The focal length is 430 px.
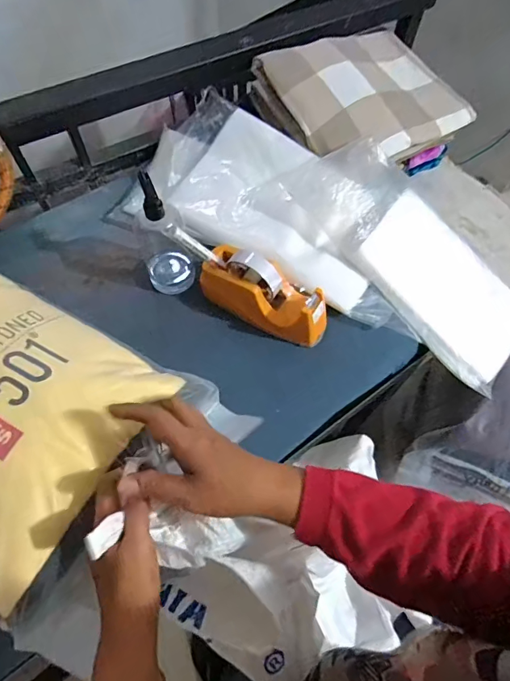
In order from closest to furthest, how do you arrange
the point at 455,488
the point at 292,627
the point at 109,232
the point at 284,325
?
the point at 292,627 < the point at 284,325 < the point at 109,232 < the point at 455,488

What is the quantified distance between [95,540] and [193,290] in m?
0.44

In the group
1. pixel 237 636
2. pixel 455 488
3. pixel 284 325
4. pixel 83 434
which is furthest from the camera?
pixel 455 488

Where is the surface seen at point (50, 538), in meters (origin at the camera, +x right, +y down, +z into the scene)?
(-0.176, 0.170, 0.372)

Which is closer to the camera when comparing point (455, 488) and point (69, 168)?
point (69, 168)

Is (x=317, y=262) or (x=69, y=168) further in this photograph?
(x=69, y=168)

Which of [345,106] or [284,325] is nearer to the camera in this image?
[284,325]

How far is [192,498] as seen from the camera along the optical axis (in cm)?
32.2

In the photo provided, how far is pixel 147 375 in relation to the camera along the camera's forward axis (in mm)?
463

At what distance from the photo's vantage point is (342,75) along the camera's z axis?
0.75 meters

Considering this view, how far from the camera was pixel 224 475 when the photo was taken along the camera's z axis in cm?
32.4

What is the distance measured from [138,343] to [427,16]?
6.536 feet

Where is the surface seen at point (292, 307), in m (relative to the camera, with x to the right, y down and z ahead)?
(0.054, -0.047, 0.622)

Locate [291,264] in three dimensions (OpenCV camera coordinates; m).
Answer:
(0.058, -0.122, 0.689)

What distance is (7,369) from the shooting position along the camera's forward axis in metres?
0.42

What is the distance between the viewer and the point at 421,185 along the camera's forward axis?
2.842 ft

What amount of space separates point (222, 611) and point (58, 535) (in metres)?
0.16

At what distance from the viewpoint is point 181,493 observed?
323 millimetres

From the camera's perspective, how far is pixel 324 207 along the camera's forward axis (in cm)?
66.7

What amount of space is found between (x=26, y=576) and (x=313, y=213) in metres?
0.58

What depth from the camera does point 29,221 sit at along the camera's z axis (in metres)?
0.77

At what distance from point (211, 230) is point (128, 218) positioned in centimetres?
15.9

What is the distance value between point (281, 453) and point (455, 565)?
311 millimetres
